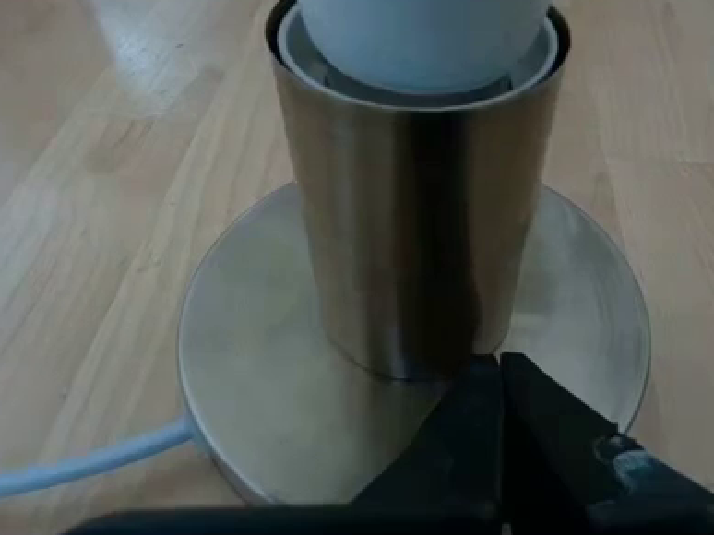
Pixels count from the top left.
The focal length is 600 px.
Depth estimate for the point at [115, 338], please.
The scene depth at the point at [115, 338] is 15.4 cm.
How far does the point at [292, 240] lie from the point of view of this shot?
The point at [292, 240] lies at roughly 15.0 cm from the camera.
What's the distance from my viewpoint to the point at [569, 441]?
From the lens, the point at [569, 441] is about 6.8 cm away.
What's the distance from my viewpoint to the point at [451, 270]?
The distance from the camera to the point at [451, 270] is 9.8 cm.
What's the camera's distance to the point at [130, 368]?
The point at [130, 368] lies at roughly 14.8 cm from the camera.
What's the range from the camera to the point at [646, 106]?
Looking through the camera, the point at [646, 106] is about 19.9 cm away.
